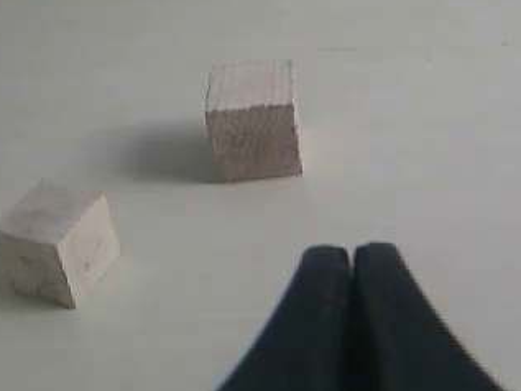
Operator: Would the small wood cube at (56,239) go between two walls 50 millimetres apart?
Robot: nope
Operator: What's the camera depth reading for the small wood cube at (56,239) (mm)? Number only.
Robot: 377
